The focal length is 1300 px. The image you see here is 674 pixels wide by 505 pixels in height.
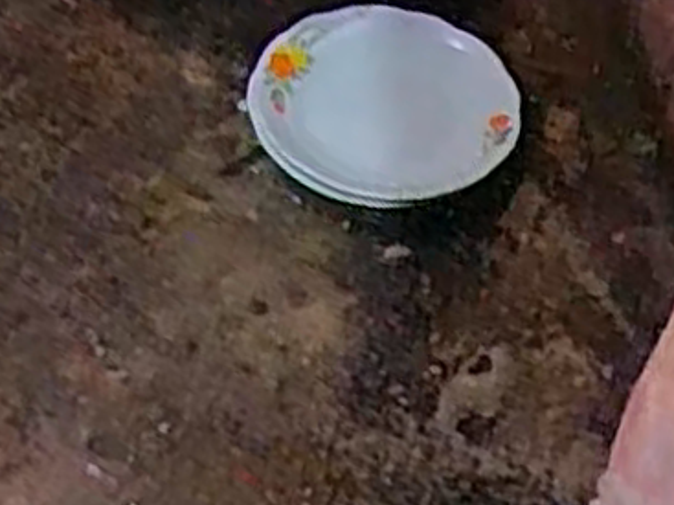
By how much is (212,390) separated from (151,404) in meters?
0.04

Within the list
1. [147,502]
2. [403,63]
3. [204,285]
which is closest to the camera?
[147,502]

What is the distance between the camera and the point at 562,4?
1.07 m

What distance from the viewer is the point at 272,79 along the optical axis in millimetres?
1037

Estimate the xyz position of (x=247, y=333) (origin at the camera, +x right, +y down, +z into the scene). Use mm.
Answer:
(-63, 57, 911)

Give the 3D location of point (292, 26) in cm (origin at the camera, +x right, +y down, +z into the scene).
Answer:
(-3.7, -18.7, 107.1)

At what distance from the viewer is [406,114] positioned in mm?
1026

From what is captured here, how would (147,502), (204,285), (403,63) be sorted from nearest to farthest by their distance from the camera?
(147,502) < (204,285) < (403,63)

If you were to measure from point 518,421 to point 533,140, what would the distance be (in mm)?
248

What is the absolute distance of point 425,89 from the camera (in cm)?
103.5

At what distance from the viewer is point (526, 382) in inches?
35.86

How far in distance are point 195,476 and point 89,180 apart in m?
0.28

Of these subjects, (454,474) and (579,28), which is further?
(579,28)

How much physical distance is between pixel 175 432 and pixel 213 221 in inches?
7.31

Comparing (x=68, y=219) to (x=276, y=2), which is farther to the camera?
(x=276, y=2)

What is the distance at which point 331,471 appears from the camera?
847 millimetres

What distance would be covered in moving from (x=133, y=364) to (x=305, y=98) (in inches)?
10.57

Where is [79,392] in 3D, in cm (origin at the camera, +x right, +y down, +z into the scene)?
(-17.2, 9.3, 86.8)

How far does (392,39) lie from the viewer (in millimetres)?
1050

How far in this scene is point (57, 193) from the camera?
3.290 feet

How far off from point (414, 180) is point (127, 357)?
0.26 metres

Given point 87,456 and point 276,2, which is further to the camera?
point 276,2

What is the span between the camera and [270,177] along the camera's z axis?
100.5cm
